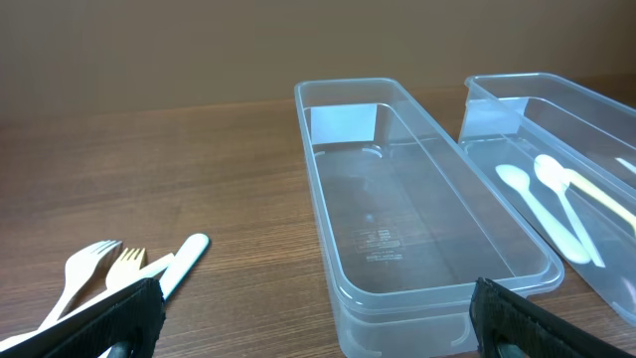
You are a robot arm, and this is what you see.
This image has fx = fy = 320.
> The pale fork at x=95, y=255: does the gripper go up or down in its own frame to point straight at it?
Down.
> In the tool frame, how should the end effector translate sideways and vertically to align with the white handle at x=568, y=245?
24 centimetres right / 12 centimetres down.
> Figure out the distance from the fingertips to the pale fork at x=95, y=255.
About 29 centimetres.
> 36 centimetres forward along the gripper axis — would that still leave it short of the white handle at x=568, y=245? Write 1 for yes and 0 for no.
0
